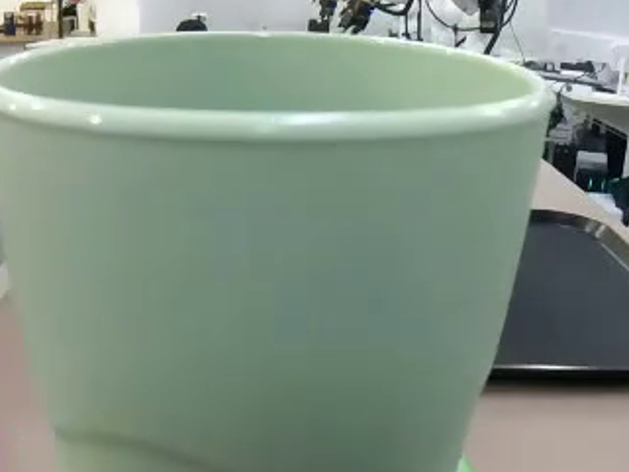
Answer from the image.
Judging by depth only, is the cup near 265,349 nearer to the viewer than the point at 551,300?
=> yes
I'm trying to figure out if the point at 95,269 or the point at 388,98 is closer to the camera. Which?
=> The point at 95,269 sits closer.
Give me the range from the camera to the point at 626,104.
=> Roughly 2.313m from the viewpoint.
